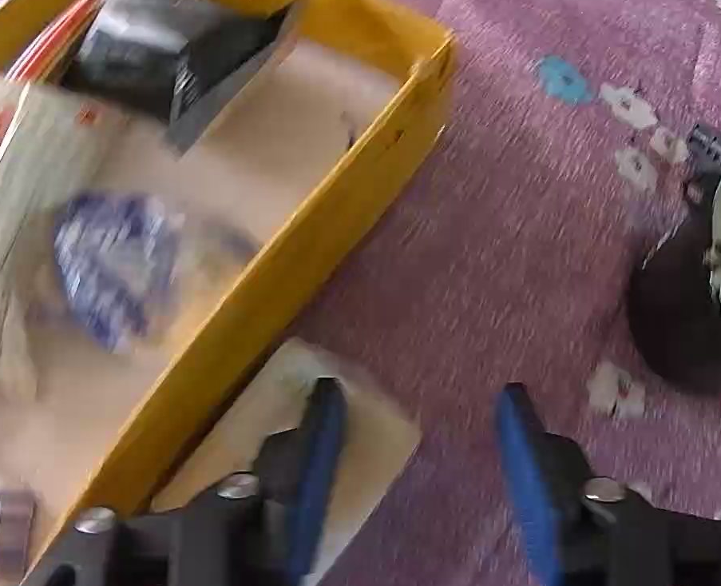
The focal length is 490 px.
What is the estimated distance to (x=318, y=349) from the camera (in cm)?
14.5

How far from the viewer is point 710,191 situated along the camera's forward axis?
0.095 m

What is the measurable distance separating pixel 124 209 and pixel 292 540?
110mm

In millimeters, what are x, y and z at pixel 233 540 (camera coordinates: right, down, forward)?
(-21, 39, 69)

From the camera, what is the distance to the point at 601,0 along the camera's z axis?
0.600 feet

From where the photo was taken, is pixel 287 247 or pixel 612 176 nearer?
pixel 287 247

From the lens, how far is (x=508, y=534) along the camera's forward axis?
12.1 cm

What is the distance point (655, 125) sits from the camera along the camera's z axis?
159mm

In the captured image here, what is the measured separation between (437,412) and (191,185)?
114 millimetres

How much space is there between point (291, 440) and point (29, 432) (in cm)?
11.5

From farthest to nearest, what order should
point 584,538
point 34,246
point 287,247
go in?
1. point 34,246
2. point 287,247
3. point 584,538

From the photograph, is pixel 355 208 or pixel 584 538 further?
pixel 355 208

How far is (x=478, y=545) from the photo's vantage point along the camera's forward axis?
0.121 m

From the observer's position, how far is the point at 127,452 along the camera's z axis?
103 millimetres

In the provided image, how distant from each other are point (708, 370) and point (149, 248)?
0.515 feet

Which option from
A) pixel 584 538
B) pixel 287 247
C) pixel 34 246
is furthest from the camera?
pixel 34 246

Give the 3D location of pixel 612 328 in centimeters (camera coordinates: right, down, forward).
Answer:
(7.7, 1.2, 13.8)

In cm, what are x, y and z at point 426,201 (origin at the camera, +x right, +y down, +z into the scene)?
(2.2, -3.0, 15.8)

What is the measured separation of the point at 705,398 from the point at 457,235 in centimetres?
9.9

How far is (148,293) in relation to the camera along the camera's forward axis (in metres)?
0.126

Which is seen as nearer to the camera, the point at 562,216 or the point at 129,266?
the point at 129,266

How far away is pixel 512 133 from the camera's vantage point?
0.539ft

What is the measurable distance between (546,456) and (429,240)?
0.270 ft
